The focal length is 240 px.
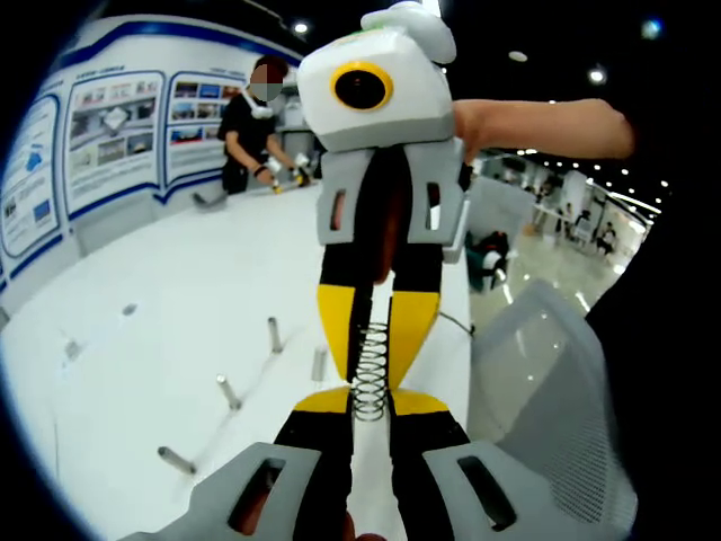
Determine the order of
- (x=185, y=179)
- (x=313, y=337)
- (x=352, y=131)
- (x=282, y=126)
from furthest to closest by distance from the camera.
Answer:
(x=282, y=126)
(x=185, y=179)
(x=313, y=337)
(x=352, y=131)

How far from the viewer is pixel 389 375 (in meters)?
0.10

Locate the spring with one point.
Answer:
(370, 379)

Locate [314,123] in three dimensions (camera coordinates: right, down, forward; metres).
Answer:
(-0.025, -0.077, 0.102)

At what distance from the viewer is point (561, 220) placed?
12.979 feet

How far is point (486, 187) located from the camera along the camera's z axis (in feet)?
4.00

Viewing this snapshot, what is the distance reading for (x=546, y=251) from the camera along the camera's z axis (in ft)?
11.53

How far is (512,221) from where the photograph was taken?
3.597ft

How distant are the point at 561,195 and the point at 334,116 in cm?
634.6

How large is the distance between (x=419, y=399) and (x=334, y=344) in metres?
0.05

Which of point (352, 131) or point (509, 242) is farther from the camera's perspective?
point (509, 242)

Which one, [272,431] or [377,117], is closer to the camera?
[377,117]

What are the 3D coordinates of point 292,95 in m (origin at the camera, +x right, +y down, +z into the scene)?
(-0.952, -2.390, 2.404)

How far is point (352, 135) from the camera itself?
0.358ft

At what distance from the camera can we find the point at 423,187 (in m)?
0.11

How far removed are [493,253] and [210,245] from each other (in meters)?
1.07

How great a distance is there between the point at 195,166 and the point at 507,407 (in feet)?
8.68

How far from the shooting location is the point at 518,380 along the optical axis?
25.0 cm
